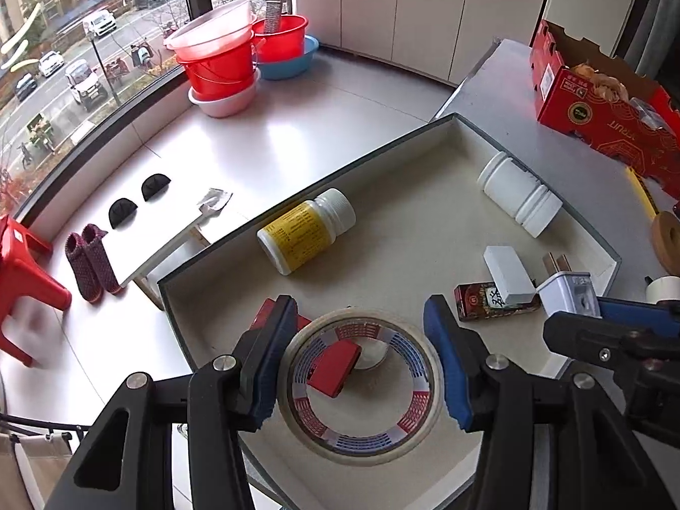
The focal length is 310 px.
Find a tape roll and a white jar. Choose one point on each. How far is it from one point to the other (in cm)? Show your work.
Tape roll: at (391, 444), depth: about 8.2 cm
White jar: at (296, 237), depth: about 19.1 cm
Difference in the image plane: about 8.1 cm
Depth difference = 19.1 - 8.2 = 10.9 cm
Total distance = sqrt(difference in the image plane^2 + depth difference^2) = sqrt(8.1^2 + 10.9^2) = 13.6 cm
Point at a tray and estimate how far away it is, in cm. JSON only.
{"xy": [424, 227], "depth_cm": 23.6}
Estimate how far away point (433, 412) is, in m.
0.084
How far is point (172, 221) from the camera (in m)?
0.653
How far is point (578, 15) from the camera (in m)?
0.614
